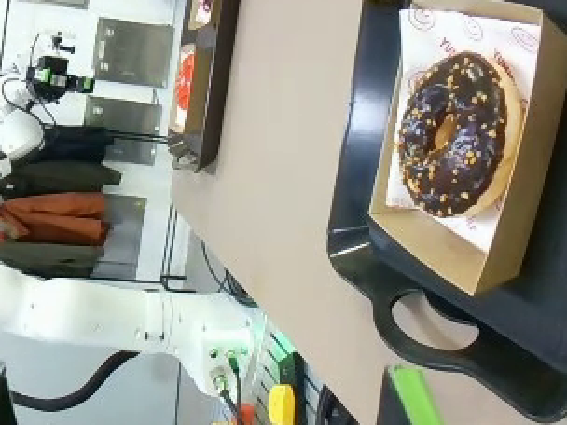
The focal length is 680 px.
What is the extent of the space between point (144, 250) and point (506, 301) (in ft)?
13.833

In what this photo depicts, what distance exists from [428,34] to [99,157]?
3.935 metres

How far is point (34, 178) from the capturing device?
385.2cm

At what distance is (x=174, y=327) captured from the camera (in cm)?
112.4

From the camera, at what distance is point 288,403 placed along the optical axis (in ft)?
3.096

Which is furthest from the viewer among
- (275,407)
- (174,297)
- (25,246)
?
(25,246)

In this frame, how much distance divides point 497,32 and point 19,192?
391.0cm

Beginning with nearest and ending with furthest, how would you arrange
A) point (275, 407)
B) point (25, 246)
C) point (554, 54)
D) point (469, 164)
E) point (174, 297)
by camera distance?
point (554, 54) < point (469, 164) < point (275, 407) < point (174, 297) < point (25, 246)

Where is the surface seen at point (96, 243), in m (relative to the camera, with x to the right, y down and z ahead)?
(-1.168, 0.196, 4.122)

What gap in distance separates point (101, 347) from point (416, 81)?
2.797ft

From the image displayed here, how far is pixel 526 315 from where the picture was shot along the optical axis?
34.0 cm

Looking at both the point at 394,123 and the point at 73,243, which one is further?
the point at 73,243

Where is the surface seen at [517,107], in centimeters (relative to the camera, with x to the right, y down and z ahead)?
(11.9, -5.2, 32.7)

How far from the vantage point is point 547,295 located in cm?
32.8

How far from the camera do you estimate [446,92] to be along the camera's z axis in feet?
1.240

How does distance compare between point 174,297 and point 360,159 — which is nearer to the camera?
point 360,159

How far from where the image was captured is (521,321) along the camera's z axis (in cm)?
34.5

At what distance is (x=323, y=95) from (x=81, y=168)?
354.7 cm

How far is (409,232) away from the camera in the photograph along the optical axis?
410mm

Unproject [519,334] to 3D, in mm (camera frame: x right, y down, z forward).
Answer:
(127, 64, 344)

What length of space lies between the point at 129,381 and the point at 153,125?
69.20 inches

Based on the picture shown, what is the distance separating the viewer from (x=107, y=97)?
415.3 cm

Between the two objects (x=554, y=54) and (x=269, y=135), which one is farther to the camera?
(x=269, y=135)
